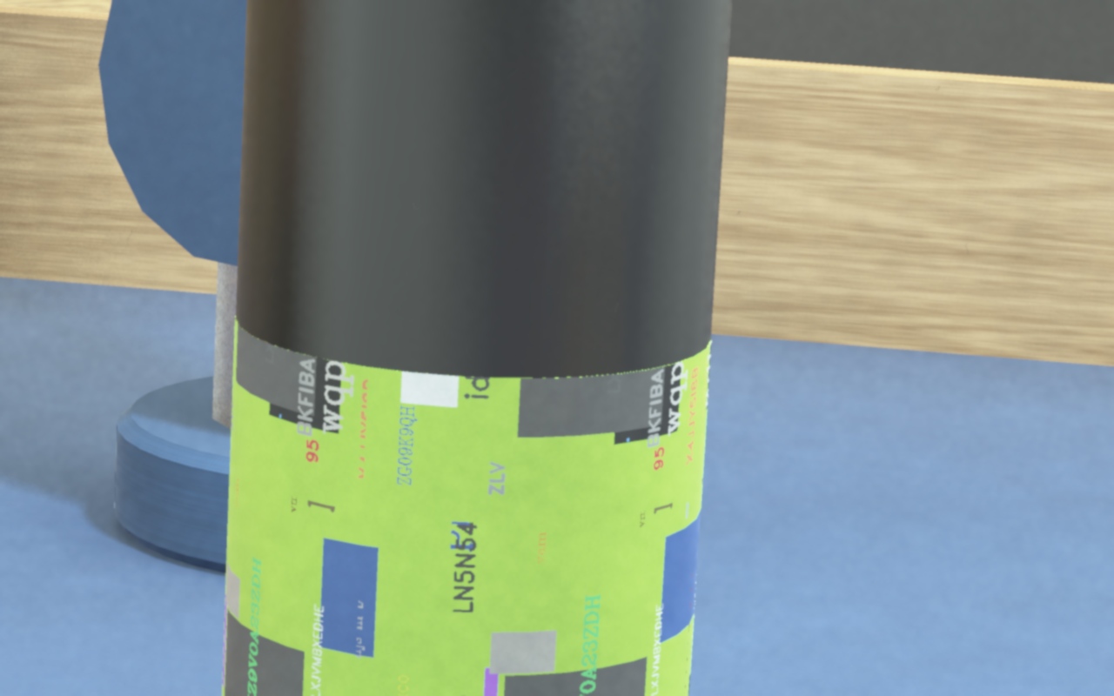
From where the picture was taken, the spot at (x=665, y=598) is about 66.6 centimeters away.
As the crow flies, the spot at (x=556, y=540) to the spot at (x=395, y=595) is 3.0 centimeters.
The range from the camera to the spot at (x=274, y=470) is 65.6 centimeters.
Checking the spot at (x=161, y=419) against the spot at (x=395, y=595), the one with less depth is the spot at (x=395, y=595).
